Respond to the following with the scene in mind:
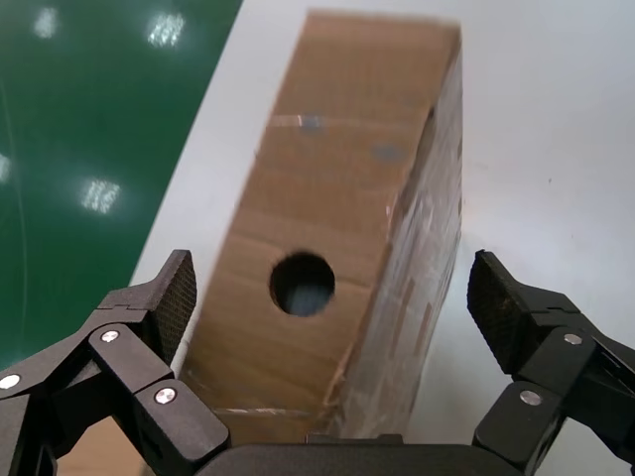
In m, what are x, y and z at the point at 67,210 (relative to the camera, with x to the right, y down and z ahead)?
(-0.251, -0.027, 0.426)

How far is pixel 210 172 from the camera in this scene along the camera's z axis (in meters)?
0.40

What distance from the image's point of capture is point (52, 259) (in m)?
0.42

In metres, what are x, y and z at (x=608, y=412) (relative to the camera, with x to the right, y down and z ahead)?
(0.068, 0.041, 0.101)

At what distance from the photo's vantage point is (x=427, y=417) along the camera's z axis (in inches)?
12.86

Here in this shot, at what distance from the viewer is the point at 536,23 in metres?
0.36

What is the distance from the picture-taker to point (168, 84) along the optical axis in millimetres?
428

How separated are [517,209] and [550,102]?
0.09 metres

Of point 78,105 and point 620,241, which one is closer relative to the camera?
point 620,241

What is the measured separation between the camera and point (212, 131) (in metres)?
0.41

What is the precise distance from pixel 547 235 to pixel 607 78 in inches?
5.37

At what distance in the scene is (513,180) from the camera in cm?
34.4

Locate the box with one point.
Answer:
[352,178]

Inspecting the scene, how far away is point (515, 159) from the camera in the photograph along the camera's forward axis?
347 millimetres

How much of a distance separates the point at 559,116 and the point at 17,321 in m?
0.53

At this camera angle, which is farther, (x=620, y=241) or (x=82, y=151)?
(x=82, y=151)

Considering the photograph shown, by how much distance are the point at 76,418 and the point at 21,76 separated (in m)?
0.51
